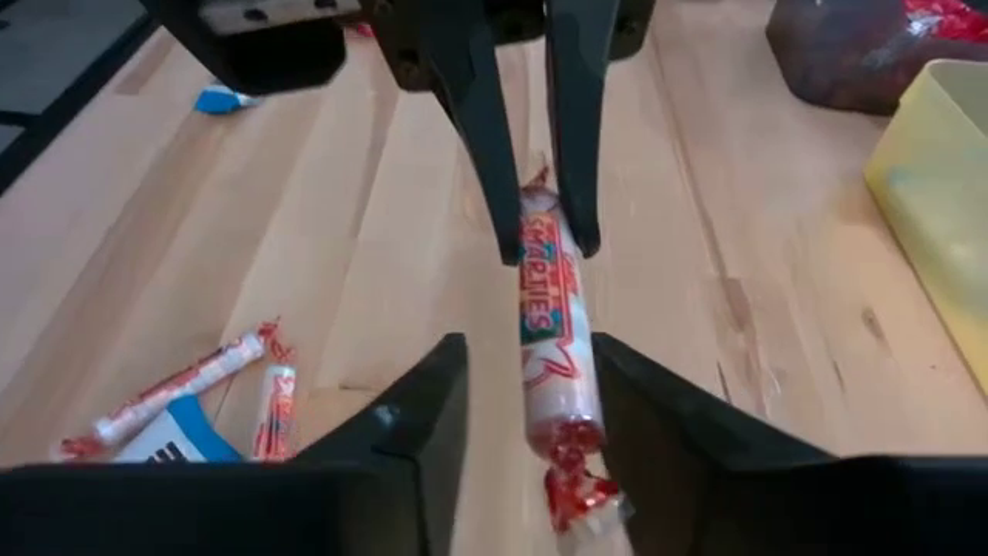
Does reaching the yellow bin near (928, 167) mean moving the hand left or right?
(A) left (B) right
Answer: (B) right
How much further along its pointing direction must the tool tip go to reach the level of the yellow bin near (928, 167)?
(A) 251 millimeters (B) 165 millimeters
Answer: (B) 165 millimeters
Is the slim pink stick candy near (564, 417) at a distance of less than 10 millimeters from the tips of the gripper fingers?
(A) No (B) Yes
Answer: (A) No
